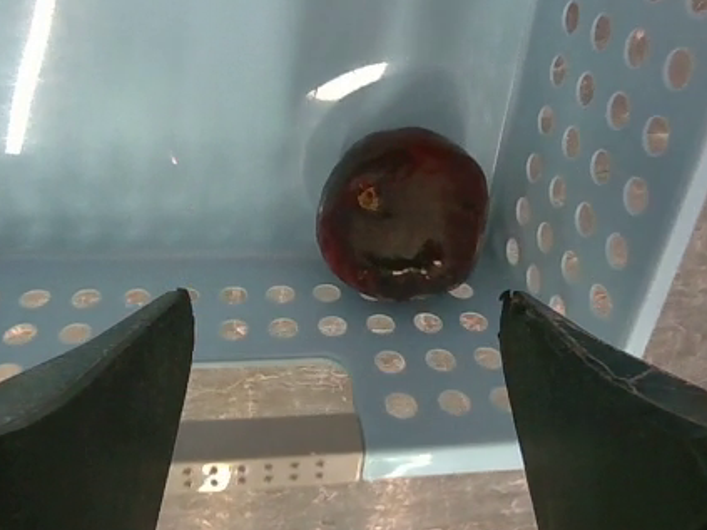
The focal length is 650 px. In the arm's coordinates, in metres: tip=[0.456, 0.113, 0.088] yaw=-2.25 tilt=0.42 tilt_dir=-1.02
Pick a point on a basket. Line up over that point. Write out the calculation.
Basket: at (109, 44)
Spot straight below the gripper: (322, 214)
Offset right in the image ~ -0.056 m
Offset up in the image ~ 0.044 m
Image right, in the arm's axes = (cos(yaw), sin(yaw)) = (cos(-2.25), sin(-2.25)) = (-0.628, -0.778)
Image up, in the arm's axes = (-sin(yaw), cos(yaw)) = (0.778, -0.628)
Move = offset right * image right + offset up * image up = -0.056 * (-0.628, -0.778) + 0.044 * (0.778, -0.628) = (0.069, 0.016) m
Goal = tip + move = (0.456, 0.113) + (0.069, 0.016) = (0.525, 0.129) m
Length of the move = sqrt(0.069**2 + 0.016**2) = 0.071 m
Lined up already (within 0.02 m)? 0.071 >= 0.02, so no
